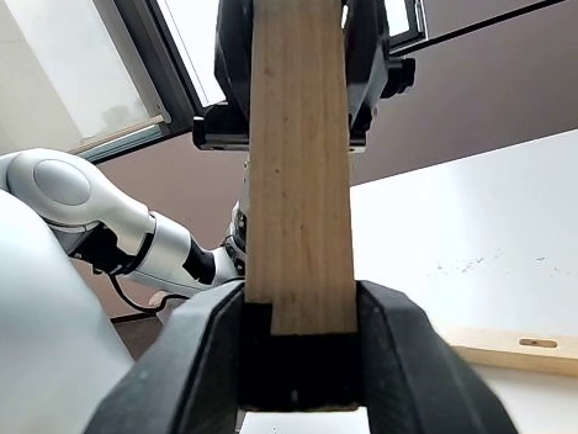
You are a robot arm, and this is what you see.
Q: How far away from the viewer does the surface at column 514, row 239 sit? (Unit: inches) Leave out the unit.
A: 19.9
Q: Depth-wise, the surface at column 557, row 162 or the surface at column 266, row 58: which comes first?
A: surface at column 266, row 58
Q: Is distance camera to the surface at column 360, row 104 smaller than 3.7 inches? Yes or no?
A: no
